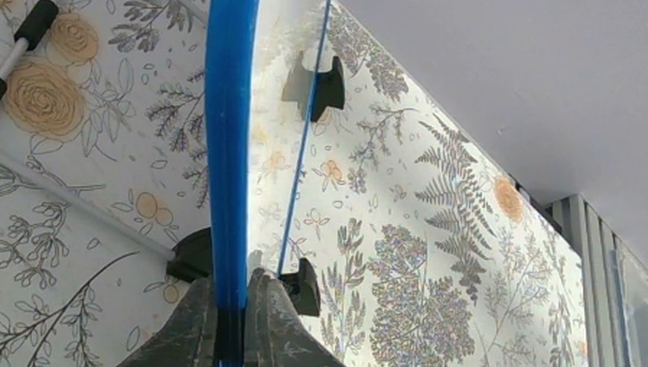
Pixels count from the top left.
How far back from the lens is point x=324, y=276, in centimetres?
Close to 34.7 centimetres.
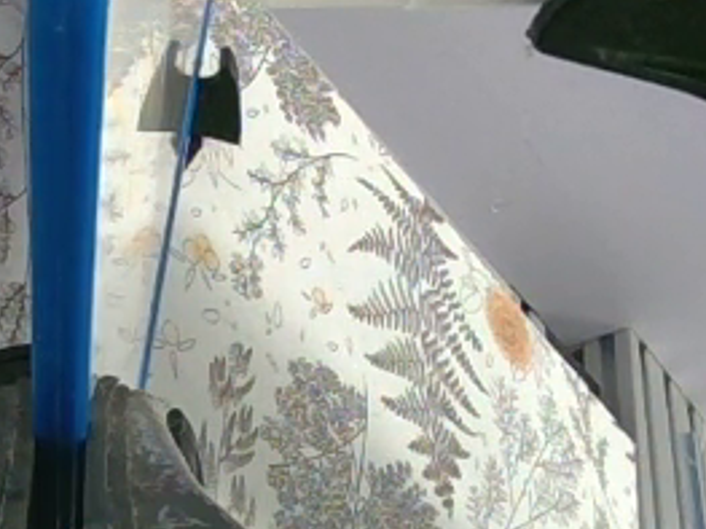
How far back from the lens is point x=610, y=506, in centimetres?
Close to 59.8 centimetres.
